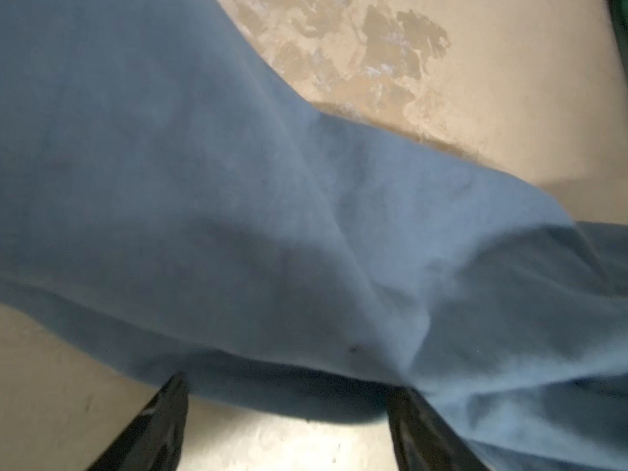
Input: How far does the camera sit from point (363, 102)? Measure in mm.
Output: approximately 145 mm
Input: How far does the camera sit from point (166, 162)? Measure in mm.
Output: approximately 94 mm
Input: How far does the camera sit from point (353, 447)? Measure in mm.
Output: approximately 128 mm
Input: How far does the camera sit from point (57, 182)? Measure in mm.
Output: approximately 84 mm
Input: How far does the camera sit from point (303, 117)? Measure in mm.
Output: approximately 125 mm
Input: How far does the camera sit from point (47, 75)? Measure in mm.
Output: approximately 87 mm
